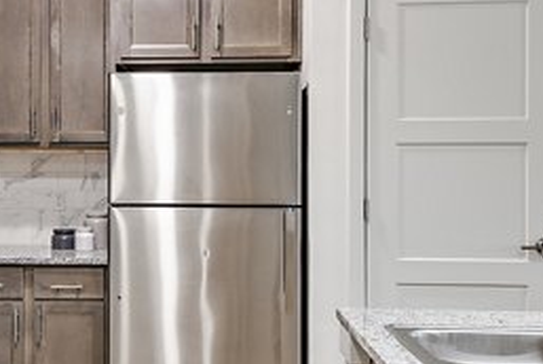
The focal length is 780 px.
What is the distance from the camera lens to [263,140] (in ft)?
11.4

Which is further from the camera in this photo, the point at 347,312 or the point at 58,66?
the point at 58,66

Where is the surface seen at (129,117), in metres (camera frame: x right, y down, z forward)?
(-0.64, -0.29, 3.47)

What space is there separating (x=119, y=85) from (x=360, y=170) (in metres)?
1.12

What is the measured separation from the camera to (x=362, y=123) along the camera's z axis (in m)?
3.40

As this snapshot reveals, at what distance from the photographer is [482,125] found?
3417 millimetres

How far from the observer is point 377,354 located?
1705 mm

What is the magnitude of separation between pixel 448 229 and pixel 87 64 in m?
1.91

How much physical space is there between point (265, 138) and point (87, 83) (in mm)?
1052

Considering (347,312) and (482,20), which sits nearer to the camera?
(347,312)

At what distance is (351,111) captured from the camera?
339 cm

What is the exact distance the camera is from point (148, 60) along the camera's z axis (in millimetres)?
3641

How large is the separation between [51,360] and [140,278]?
67cm

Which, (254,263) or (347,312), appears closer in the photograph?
(347,312)

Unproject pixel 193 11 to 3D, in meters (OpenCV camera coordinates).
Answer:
(-0.37, -0.80, 3.64)

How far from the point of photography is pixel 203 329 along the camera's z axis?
3.49 meters

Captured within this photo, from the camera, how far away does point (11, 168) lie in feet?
13.9

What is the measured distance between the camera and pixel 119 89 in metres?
3.46

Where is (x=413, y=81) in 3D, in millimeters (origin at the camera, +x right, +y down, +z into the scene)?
(580, -423, 3414)

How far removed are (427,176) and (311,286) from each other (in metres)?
0.67

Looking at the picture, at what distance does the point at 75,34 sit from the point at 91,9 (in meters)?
0.16
